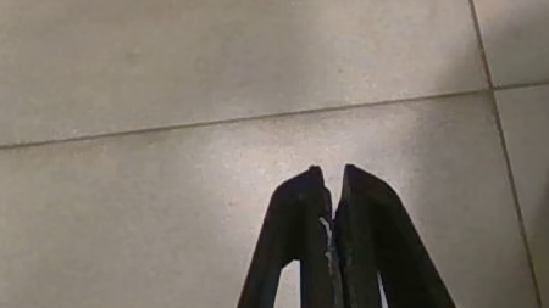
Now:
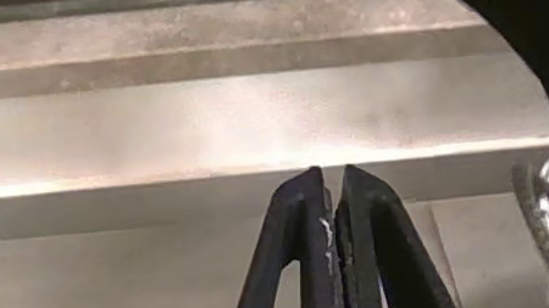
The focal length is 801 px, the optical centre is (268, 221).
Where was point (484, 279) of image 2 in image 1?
[511, 3]
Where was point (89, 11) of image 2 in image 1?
out of view
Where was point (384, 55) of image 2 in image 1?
out of view
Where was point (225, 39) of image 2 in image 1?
out of view
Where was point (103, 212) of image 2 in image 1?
out of view
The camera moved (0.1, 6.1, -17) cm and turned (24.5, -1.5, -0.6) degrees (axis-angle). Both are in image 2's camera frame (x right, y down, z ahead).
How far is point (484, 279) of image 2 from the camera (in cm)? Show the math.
In image 1: (511, 3)
Lens distortion: small
Without the rotation = (511, 3) rotated by (-24.5, 1.5, 0.6) degrees = (529, 354)
Parallax in y = 354 − 279 = 75 px
Pixels from centre = 354 − 221 = 133 px
Depth = (focal length × move down − pixels from centre × move ahead) ÷ parallax = (801 × 6.1 − 133 × (-17)) ÷ 75 = (4886.1 − (-2261)) ÷ 75 = 7147.1 ÷ 75 = 95.3 cm
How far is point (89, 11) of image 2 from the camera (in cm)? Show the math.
In image 1: out of view, so can't triangulate
Depth ≈ 91.2 cm
